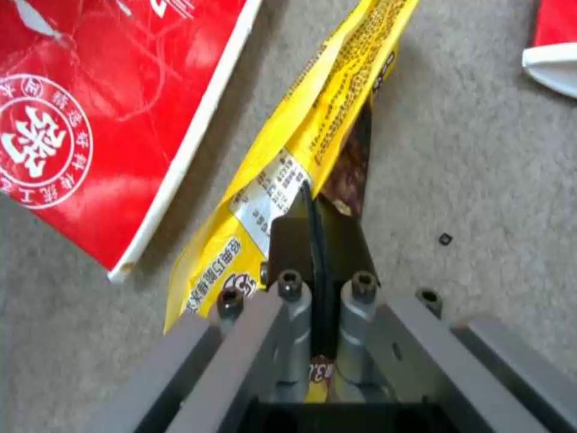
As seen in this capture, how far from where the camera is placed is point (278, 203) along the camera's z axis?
134 mm

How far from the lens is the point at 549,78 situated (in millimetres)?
134

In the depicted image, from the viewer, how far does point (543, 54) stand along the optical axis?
0.130m

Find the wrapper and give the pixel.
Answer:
(313, 120)
